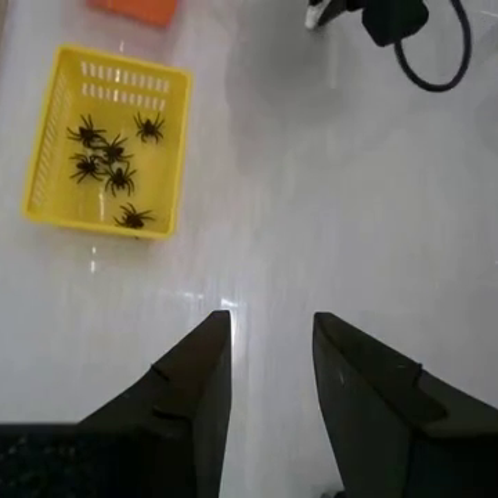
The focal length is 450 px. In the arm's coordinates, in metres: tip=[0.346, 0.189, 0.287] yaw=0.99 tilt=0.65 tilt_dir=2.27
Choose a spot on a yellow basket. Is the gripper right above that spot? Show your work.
Yellow basket: at (57, 165)
Spot straight below the gripper: (176, 363)
Gap right in the picture ~ -0.109 m
Gap up in the picture ~ 0.164 m
Picture right, in the arm's axes = (cos(yaw), sin(yaw)) = (cos(0.99), sin(0.99)) = (0.549, 0.836)
Picture up, in the arm's axes = (-sin(yaw), cos(yaw)) = (-0.836, 0.549)
Move = gap right * picture right + gap up * picture up = -0.109 * (0.549, 0.836) + 0.164 * (-0.836, 0.549) = (-0.197, -0.001) m
New position = tip + move = (0.346, 0.189) + (-0.197, -0.001) = (0.149, 0.188) m
Distance to move = sqrt((-0.197)**2 + (-0.001)**2) = 0.197 m
Lined up (within 0.02 m)? 0.197 >= 0.02, so no
